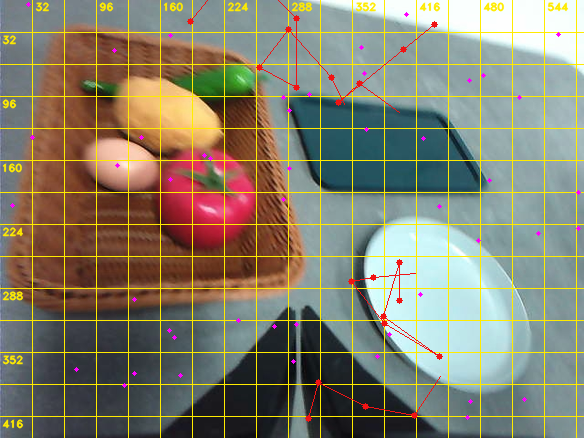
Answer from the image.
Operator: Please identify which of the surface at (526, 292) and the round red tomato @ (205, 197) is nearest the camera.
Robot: round red tomato @ (205, 197)
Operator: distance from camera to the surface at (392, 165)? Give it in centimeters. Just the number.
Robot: 53.3
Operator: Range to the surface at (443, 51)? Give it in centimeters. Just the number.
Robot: 81.4
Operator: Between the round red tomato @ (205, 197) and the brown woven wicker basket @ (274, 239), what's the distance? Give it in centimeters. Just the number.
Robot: 7.0
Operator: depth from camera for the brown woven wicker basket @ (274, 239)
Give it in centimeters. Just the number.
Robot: 34.7
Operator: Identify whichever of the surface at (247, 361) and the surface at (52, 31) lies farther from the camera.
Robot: surface at (52, 31)
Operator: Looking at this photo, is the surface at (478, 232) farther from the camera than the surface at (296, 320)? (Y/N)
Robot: Y
